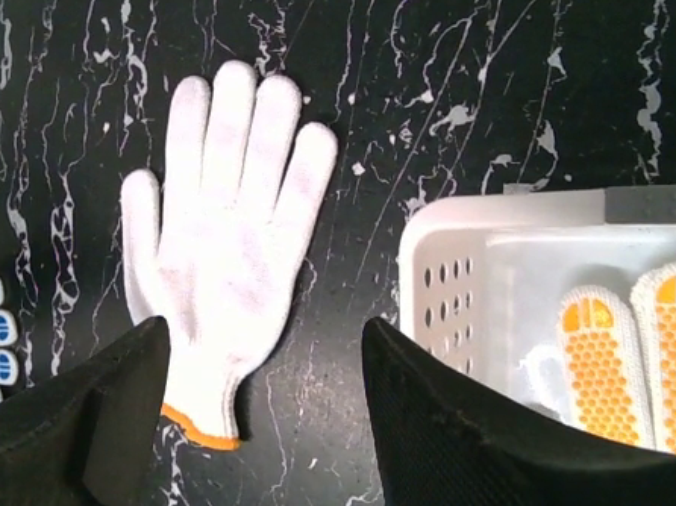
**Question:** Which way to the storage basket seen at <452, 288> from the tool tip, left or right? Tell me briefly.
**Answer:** Right, judging by the image.

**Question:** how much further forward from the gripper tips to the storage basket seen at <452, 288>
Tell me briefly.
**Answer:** 61 mm forward.

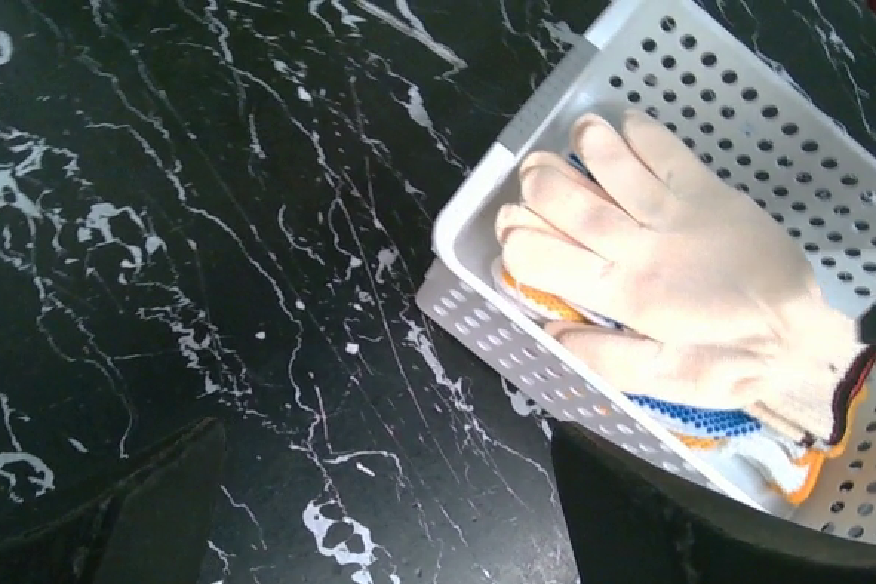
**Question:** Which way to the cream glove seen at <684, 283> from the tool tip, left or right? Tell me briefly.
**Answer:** Right, judging by the image.

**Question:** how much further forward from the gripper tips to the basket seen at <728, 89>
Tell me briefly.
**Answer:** 242 mm forward.

